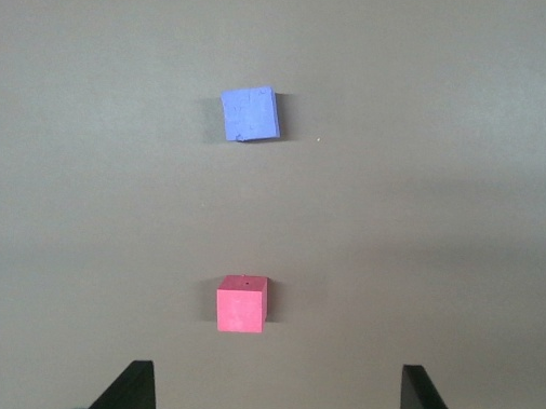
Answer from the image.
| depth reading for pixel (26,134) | 605 mm |
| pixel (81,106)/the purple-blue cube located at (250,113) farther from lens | Pixel (81,106) |
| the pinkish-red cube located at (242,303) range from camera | 550 mm |
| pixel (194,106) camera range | 578 mm |
